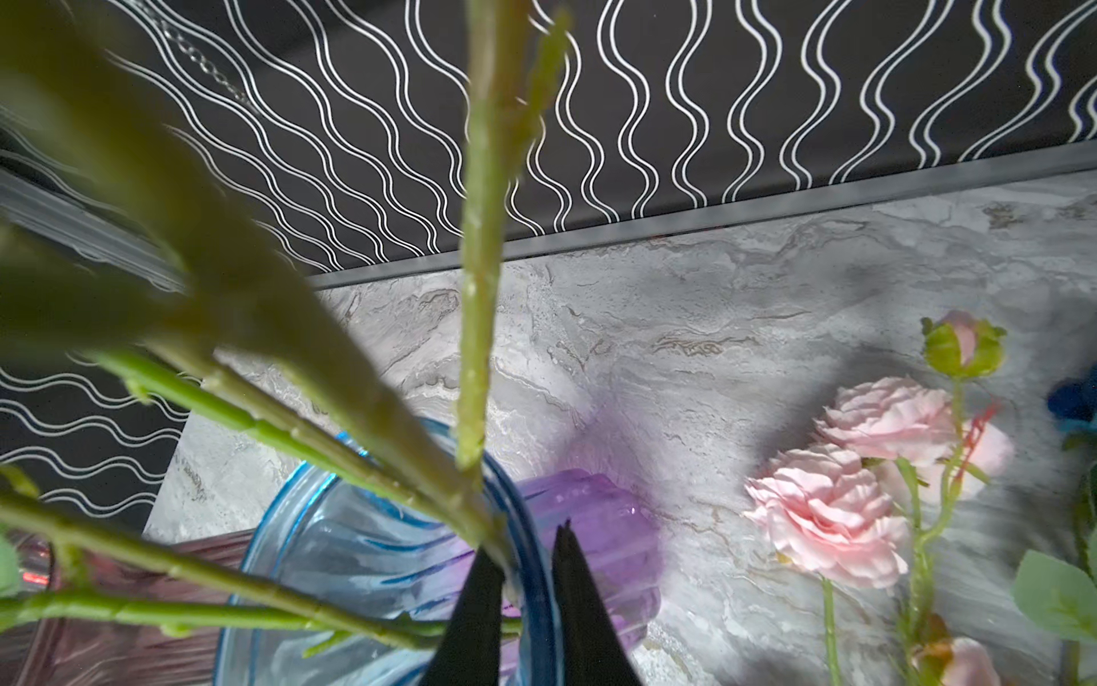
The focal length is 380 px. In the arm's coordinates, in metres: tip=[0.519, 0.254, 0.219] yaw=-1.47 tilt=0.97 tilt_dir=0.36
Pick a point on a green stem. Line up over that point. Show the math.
Green stem: at (481, 510)
Going straight down, the gripper lands at: (534, 555)
Error right in the image ≈ -0.009 m
Error up in the image ≈ 0.009 m
Image right, in the arm's axes = (cos(yaw), sin(yaw)) = (cos(-1.47), sin(-1.47)) = (0.101, -0.995)
Image up, in the arm's axes = (-sin(yaw), cos(yaw)) = (0.995, 0.101)
Move = error right × image right + error up × image up = -0.009 × (0.101, -0.995) + 0.009 × (0.995, 0.101) = (0.008, 0.010) m
New position = tip + move = (0.519, 0.254) + (0.008, 0.010) = (0.527, 0.264) m
Distance to move = √(0.008² + 0.010²) = 0.013 m
Lined up to begin with (within 0.02 m)? 0.013 < 0.02, so yes
